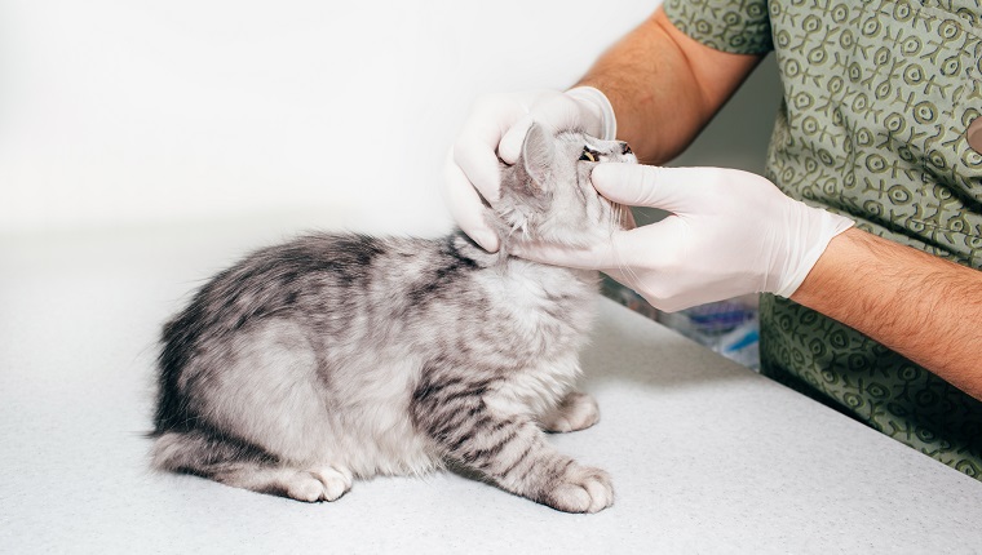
The gray tabby cat @ (397, 350) is at a depth of 679mm.
Measured from the camera, the white latex glove @ (702, 236) is 695mm away.
From where the picture was taken, the spot at (341, 448) is about 684mm away.
The spot at (942, 176) lies at roughly 733mm from the camera.
From the lens, the spot at (312, 425) is about 680mm away.
